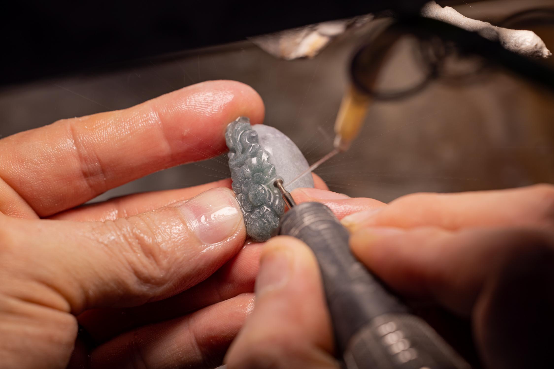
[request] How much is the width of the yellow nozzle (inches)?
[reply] around 0.3 inches
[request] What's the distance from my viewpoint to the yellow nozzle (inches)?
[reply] around 4.7 inches
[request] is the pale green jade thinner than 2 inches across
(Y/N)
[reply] Y
